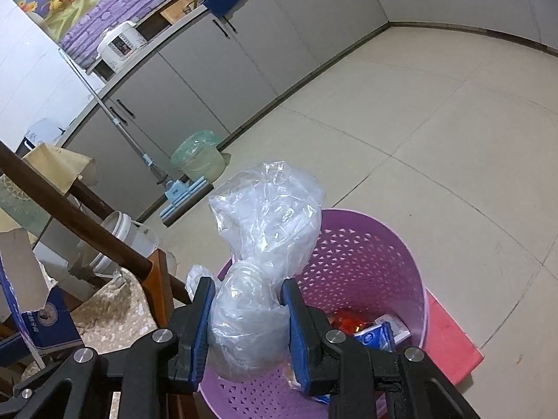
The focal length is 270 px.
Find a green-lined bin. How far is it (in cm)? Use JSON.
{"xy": [198, 160], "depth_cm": 131.5}
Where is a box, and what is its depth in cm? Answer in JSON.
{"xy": [34, 303], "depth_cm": 10.3}
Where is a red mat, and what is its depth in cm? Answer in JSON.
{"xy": [454, 350], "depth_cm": 25.5}
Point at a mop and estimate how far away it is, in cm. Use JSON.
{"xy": [172, 194], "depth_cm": 133.0}
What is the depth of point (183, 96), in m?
1.33
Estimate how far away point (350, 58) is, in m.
1.39
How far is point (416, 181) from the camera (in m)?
0.66
